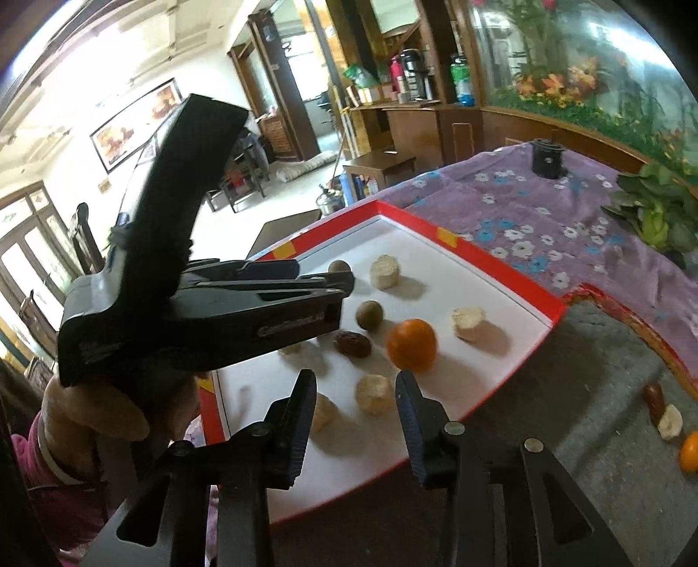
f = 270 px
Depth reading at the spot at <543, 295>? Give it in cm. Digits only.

16.8

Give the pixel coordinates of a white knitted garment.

no white knitted garment in view

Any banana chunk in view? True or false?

true

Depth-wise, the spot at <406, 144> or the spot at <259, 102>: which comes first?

spot at <406, 144>

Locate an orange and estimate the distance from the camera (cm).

<412, 344>, 16.4 cm

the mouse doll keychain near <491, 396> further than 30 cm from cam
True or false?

not in the image

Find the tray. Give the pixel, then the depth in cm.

<501, 271>, 20.2 cm

